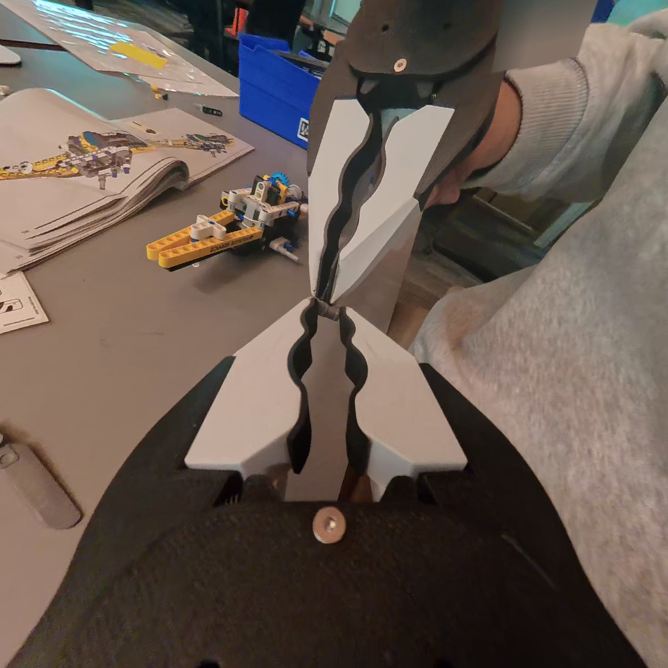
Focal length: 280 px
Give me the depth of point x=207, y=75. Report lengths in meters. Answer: roughly 0.570 meters
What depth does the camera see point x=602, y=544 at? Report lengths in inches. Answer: roughly 4.3 inches
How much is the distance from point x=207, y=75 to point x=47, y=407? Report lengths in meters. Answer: roughly 0.716 meters
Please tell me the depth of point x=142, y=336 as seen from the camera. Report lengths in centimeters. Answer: roughly 18.4 centimeters
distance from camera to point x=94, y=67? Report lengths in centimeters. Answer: roughly 40.4 centimeters
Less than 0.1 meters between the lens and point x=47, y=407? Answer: nope
